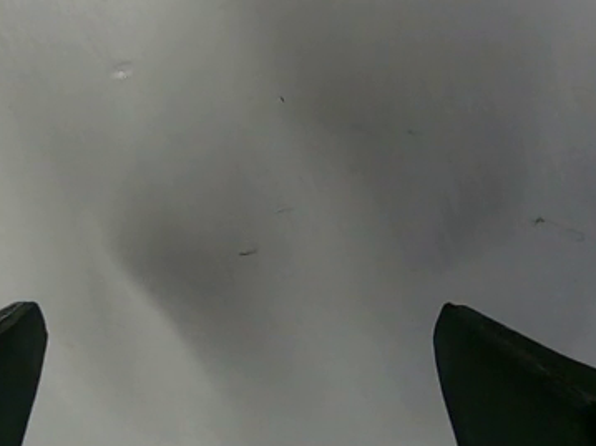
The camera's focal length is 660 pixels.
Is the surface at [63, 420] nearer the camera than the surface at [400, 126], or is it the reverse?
The surface at [400, 126].
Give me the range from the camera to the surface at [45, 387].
Approx. 20.3 centimeters.
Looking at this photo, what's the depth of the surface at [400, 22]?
Approx. 12.8 centimeters.
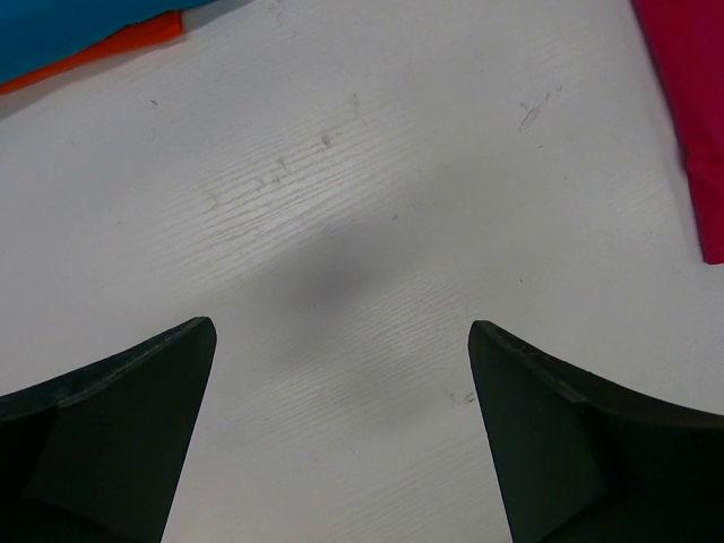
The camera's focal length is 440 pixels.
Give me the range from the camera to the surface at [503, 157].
Approx. 27.6 centimeters.
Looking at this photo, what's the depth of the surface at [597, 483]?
Approx. 7.1 centimeters.
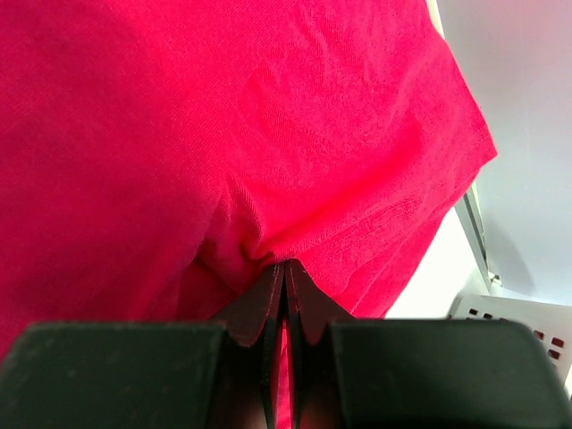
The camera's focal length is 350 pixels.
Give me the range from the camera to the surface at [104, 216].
Approx. 10.0 centimeters.
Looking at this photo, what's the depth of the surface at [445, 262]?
Approx. 31.1 centimeters.
